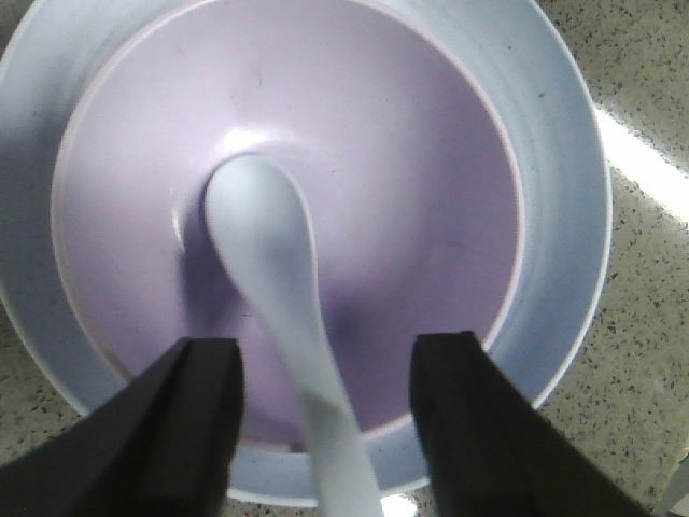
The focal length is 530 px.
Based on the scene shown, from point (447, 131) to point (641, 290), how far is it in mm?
129

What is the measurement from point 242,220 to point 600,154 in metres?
0.140

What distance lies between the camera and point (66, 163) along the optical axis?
0.146 m

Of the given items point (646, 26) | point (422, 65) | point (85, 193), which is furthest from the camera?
point (646, 26)

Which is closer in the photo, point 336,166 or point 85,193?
point 85,193

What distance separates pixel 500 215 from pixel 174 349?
0.106 meters

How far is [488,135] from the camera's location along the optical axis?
16.8 cm

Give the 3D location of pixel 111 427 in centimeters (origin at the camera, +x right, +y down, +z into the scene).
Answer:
(-3.3, 2.8, 7.9)

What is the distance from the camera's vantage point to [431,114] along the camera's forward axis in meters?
0.183

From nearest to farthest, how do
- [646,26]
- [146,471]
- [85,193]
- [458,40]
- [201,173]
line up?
[146,471], [85,193], [201,173], [458,40], [646,26]

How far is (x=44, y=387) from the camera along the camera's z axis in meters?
0.192

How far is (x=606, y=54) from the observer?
257 mm

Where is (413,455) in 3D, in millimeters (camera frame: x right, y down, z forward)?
(27, 73, 179)

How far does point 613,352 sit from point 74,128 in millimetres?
225

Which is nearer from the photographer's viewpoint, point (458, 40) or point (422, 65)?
point (422, 65)

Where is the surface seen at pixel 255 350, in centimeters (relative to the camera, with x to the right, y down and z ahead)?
(-2.6, 3.8, 17.9)

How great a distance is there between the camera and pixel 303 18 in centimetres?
17.7

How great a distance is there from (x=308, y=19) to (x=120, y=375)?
0.405 feet

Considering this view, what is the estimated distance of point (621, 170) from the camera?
24.8 cm

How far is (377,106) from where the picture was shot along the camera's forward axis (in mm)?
193

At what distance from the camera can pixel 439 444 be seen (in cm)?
9.4

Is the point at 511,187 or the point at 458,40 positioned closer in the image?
the point at 511,187

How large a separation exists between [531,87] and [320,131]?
0.095 metres
